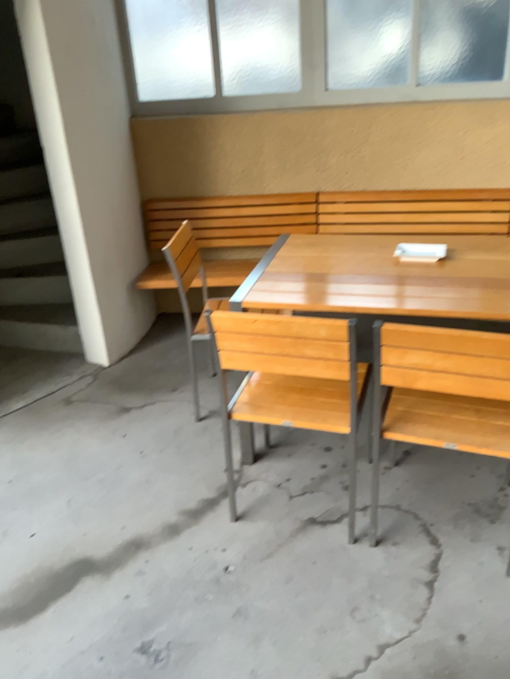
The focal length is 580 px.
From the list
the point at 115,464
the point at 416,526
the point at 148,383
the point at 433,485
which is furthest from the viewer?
the point at 148,383

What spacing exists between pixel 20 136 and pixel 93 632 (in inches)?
146

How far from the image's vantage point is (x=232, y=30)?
3330 mm

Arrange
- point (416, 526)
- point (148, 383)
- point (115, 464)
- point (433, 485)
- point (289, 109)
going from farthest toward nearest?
1. point (289, 109)
2. point (148, 383)
3. point (115, 464)
4. point (433, 485)
5. point (416, 526)

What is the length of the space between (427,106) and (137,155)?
172cm

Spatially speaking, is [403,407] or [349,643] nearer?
[349,643]

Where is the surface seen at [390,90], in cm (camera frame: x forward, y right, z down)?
(332, 78, -144)

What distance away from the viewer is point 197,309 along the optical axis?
267cm

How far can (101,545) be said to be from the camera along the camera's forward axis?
2.05 m

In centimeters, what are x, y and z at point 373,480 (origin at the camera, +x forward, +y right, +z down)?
(229, 47, 56)

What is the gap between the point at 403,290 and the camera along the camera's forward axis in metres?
2.14

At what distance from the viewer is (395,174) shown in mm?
3359

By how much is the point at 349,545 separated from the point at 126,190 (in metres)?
2.50

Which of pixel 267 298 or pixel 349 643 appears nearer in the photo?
pixel 349 643

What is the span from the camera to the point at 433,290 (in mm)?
2129

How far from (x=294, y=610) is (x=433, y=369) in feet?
2.77

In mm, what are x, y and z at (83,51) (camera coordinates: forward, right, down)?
(2839, -849, -1421)

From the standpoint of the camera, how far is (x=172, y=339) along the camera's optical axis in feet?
12.0

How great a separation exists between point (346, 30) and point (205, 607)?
3052mm

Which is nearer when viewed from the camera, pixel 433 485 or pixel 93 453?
pixel 433 485

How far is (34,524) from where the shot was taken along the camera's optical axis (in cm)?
218

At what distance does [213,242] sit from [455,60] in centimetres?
172

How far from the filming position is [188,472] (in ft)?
7.91
